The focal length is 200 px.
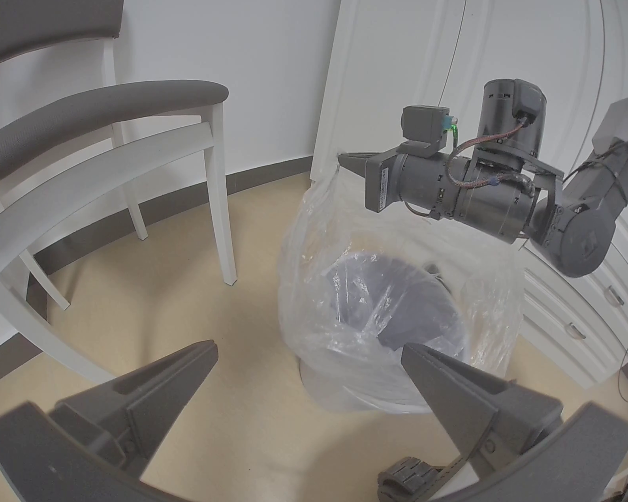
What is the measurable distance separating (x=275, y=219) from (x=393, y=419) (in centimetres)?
69.2

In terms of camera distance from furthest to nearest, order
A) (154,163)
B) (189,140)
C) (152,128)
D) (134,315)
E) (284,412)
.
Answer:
(152,128) > (134,315) > (284,412) > (189,140) > (154,163)

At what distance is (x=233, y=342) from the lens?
15.74 inches

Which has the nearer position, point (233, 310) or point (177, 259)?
point (233, 310)

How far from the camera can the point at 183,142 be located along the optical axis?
218 mm

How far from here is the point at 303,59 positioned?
67.3 centimetres

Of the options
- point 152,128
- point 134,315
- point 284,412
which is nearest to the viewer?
point 284,412

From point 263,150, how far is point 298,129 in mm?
226

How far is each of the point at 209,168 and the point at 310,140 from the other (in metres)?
0.859

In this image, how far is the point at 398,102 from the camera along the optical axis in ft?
1.636

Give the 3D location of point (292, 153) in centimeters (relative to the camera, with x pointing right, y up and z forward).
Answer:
(-10.7, 49.1, 96.8)

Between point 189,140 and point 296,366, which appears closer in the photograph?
point 189,140

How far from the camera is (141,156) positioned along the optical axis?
6.64 inches

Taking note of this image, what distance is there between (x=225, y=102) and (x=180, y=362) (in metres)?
0.802

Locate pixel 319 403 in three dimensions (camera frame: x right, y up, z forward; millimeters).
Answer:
(13, -295, 344)

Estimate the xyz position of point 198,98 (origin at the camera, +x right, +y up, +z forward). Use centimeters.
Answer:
(-13.5, 18.0, 18.3)

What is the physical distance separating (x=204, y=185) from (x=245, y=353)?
0.621 metres

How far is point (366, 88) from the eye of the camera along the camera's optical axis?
21.01 inches

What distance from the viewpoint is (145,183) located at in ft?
1.698

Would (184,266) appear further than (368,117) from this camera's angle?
No

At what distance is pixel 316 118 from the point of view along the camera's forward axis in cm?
94.7

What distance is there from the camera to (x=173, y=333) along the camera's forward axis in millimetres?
378

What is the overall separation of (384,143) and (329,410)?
28.56 inches
